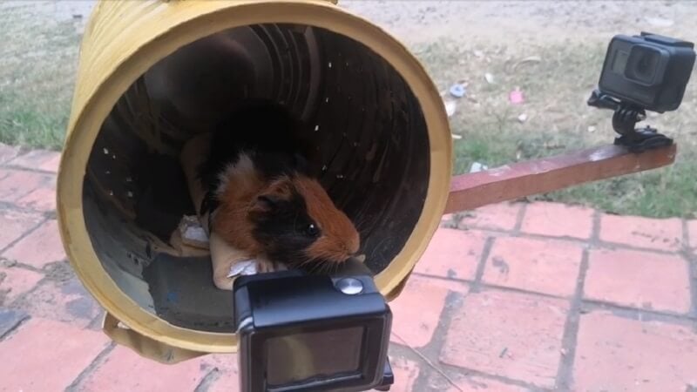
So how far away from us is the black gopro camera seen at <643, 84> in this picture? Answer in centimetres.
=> 95.3 cm
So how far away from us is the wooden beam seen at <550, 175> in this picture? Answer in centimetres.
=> 94.6 cm
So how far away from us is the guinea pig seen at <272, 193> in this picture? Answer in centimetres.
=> 88.0 cm
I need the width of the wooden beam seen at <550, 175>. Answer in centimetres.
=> 2.5 cm
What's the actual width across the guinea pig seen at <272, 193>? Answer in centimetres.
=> 8.4 cm
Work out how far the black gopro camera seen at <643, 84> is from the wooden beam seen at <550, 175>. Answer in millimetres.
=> 104 mm
